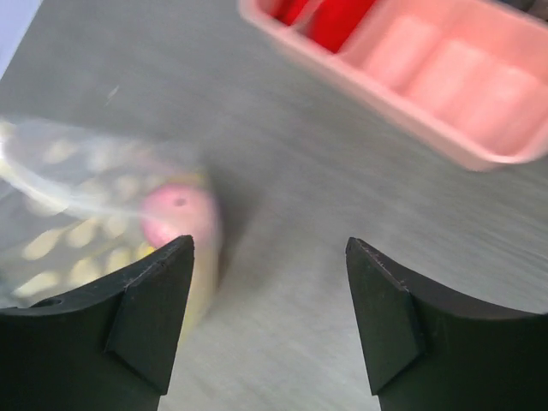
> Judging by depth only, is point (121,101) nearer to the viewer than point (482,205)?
No
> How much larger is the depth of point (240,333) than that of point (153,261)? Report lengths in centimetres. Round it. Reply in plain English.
Close to 28 cm.
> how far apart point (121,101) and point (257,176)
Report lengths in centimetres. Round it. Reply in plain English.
Around 25 cm.
